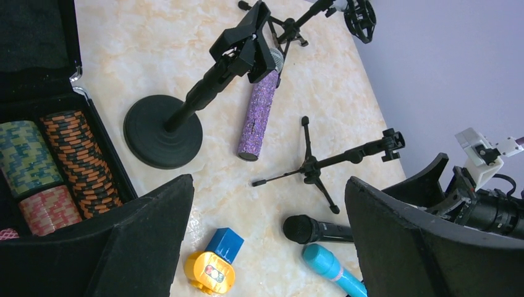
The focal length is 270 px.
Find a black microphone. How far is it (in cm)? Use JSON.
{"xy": [306, 230], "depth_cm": 44.1}
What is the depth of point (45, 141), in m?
0.28
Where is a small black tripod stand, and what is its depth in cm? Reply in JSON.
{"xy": [392, 142], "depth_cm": 39.1}
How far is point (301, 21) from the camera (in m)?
0.53
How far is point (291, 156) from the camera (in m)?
0.53
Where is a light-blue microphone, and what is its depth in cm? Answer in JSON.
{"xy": [321, 260], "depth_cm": 44.9}
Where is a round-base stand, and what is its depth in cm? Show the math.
Position in the image: (166, 150)
Edges: (133, 104), (191, 159)
Span in the image = sqrt((191 - 133)^2 + (159 - 104)^2) = 80 px
Actual span: about 10.7 cm
Depth = focal length * actual span / span in the image = 270 * 10.7 / 80 = 36.1 cm
